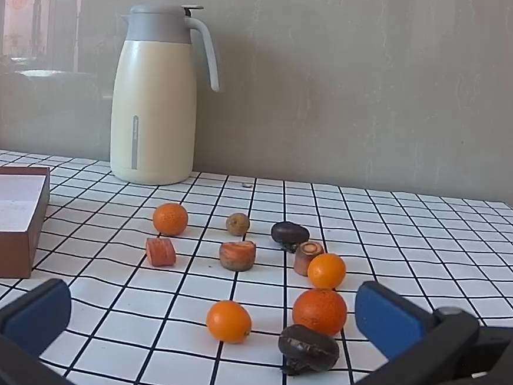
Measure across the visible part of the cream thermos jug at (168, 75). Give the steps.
Physical size ~ 27.4 cm
Endpoints: (159, 183), (174, 5)
Apparent size = sqrt((174 - 159)**2 + (183 - 5)**2) = 179 px
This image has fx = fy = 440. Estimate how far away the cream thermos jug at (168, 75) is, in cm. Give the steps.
Distance = focal length * physical size / apparent size = 440 * 27.4 / 179 = 67.4 cm
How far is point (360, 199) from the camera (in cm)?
68.5
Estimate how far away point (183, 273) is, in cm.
42.0
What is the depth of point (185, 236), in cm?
50.9
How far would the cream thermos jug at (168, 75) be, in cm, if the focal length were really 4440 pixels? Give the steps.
Distance = focal length * physical size / apparent size = 4440 * 27.4 / 179 = 679.6 cm
